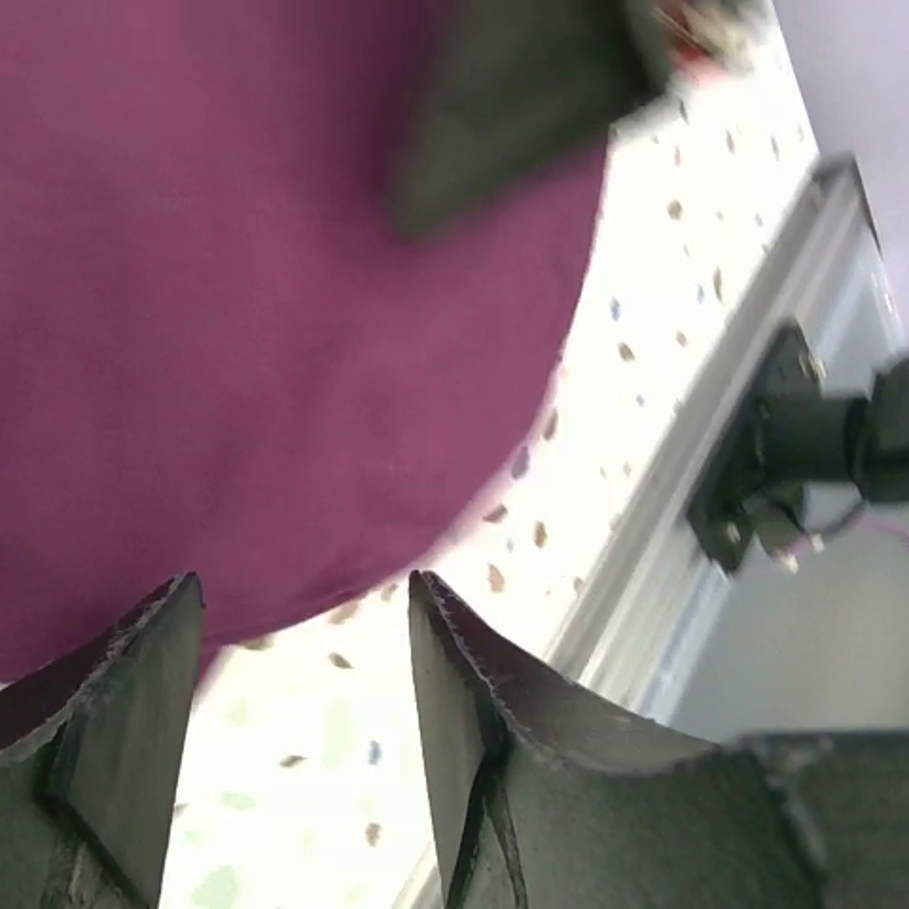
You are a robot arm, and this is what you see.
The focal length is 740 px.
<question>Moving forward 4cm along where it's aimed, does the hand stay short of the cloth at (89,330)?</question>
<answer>yep</answer>
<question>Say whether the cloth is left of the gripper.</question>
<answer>yep</answer>
